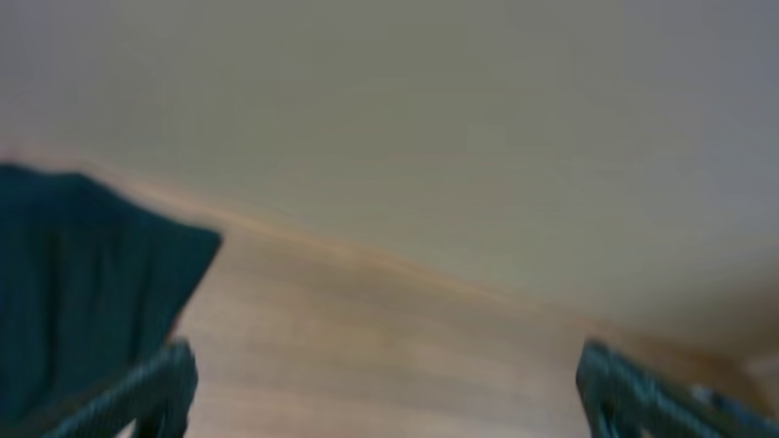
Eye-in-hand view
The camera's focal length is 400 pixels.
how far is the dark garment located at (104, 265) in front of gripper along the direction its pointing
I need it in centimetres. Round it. Still 29 cm.
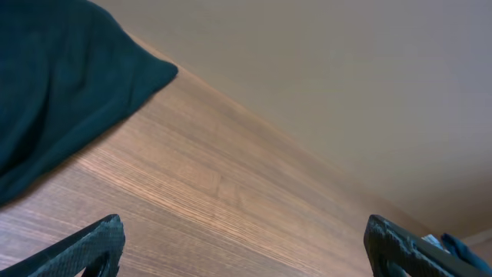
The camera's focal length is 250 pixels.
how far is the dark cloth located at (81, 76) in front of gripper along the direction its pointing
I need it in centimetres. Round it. Still 26 cm.
